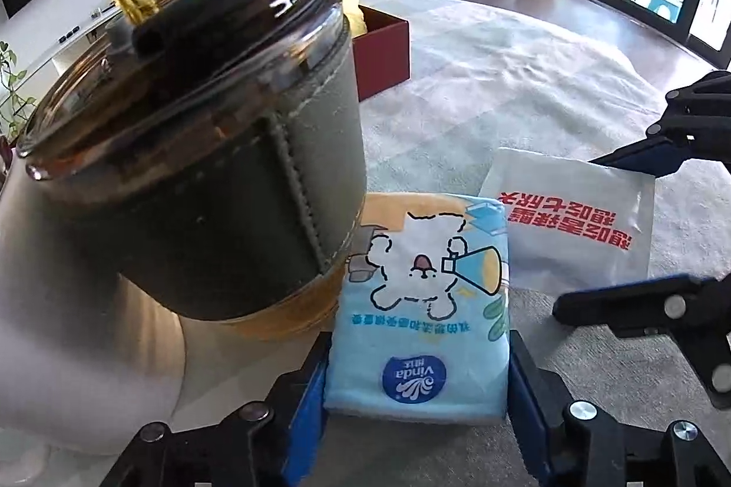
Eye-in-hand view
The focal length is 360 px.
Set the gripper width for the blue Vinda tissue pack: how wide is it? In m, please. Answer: In reality, the blue Vinda tissue pack is 0.050 metres wide.
